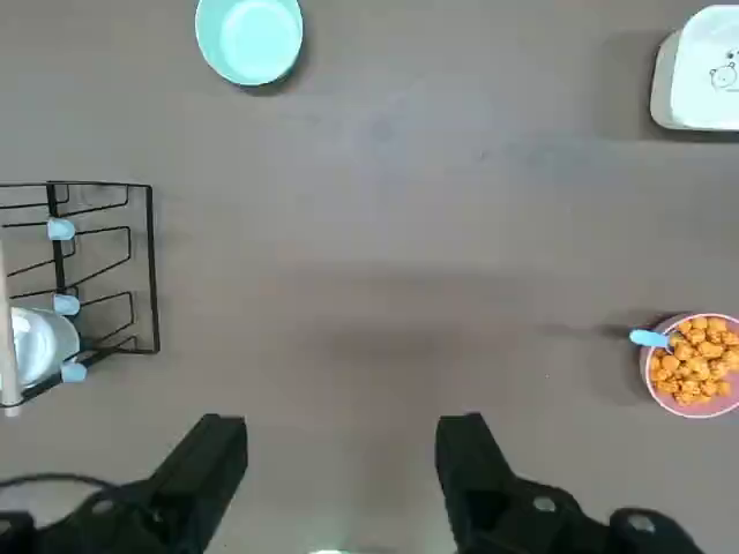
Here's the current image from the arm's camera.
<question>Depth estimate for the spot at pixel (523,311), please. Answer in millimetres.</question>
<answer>588 millimetres</answer>
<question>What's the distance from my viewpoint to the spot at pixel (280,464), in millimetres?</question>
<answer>647 millimetres</answer>
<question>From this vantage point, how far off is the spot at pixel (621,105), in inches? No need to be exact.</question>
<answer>21 inches</answer>
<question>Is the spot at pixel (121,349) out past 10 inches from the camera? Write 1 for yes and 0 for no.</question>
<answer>1</answer>
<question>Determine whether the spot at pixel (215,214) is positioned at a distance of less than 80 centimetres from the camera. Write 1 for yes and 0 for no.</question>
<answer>1</answer>
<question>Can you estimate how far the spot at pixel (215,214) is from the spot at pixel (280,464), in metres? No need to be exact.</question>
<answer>0.37 metres</answer>
